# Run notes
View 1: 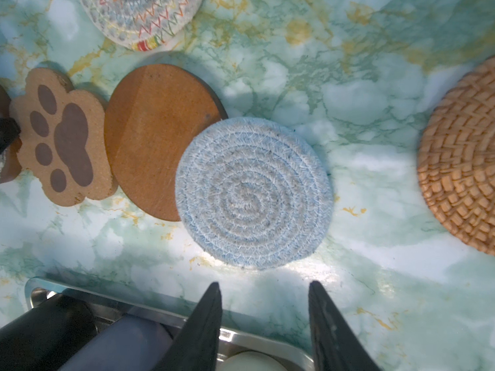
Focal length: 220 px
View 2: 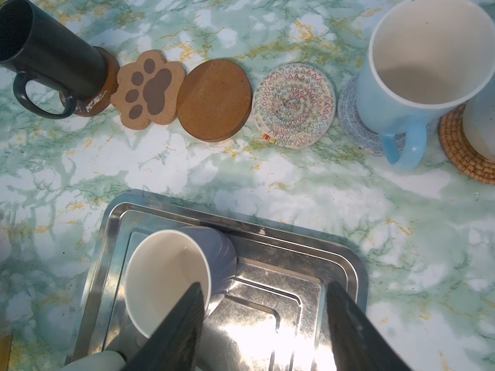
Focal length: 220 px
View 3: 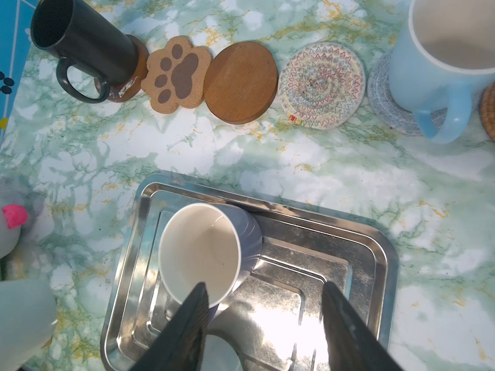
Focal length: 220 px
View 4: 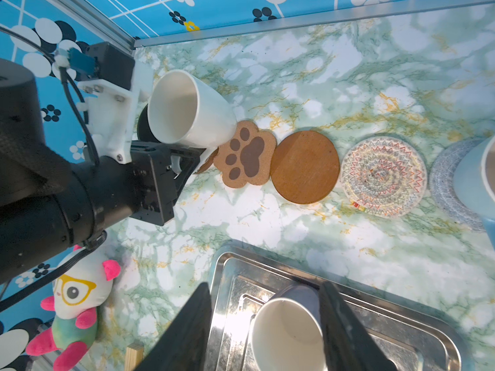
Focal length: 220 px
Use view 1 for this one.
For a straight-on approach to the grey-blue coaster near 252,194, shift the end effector 0.5 centimetres to the left and 0.7 centimetres up.
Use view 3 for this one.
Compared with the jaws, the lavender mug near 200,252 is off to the left.
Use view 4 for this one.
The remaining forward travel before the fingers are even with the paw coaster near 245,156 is 30.3 centimetres.
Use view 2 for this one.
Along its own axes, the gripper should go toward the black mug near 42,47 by 26.4 centimetres to the left and 9.1 centimetres up.
